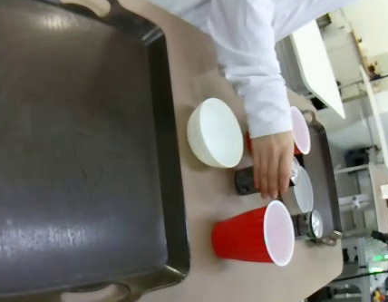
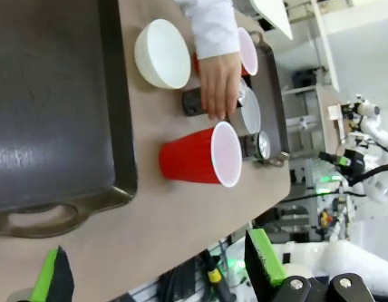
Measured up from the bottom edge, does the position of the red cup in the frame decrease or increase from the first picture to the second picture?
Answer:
Increase
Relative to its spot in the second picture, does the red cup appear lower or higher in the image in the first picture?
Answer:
Lower
